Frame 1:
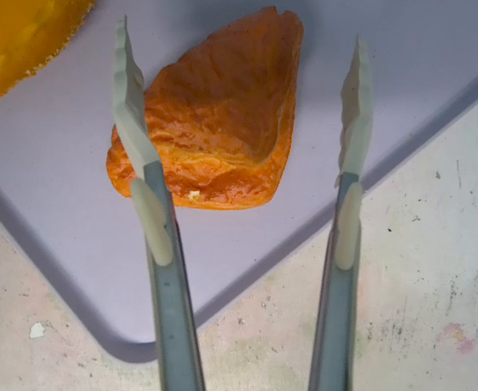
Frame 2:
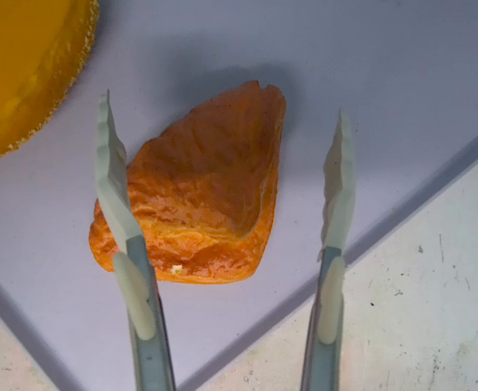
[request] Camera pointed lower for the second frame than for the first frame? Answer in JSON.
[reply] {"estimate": "no"}
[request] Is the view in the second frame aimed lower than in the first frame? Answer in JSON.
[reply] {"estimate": "no"}
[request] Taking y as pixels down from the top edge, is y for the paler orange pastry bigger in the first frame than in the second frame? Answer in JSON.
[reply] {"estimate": "no"}
